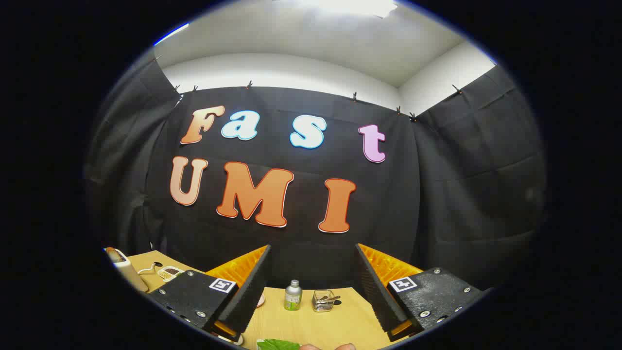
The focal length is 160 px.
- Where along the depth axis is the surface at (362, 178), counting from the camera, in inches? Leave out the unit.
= 32.1
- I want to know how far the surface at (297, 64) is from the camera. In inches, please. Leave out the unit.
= 55.0
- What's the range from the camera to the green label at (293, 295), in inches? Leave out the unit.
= 15.3
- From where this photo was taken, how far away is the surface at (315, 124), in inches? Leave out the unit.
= 34.3
